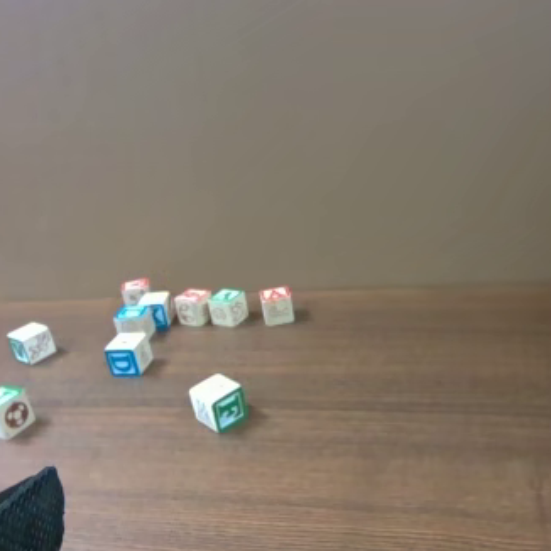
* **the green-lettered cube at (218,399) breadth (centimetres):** 4.0
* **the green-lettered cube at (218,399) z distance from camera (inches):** 16.2
